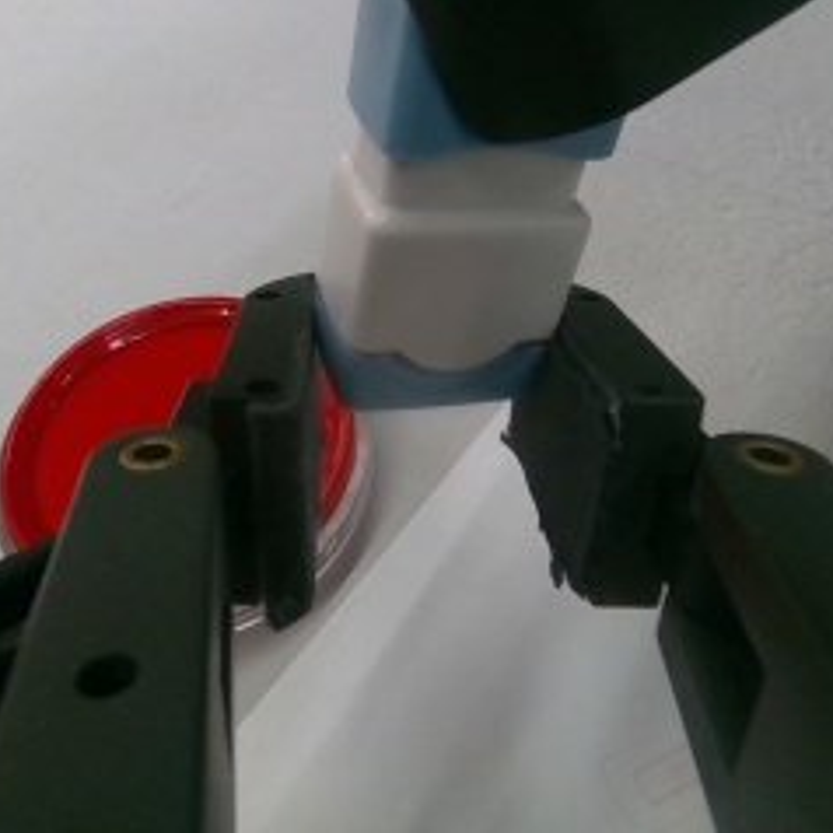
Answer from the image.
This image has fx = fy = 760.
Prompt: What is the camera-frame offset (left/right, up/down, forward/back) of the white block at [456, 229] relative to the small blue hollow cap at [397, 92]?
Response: 0.007 metres to the right, then 0.011 metres down, then 0.010 metres forward.

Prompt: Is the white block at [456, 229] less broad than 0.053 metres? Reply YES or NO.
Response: YES.

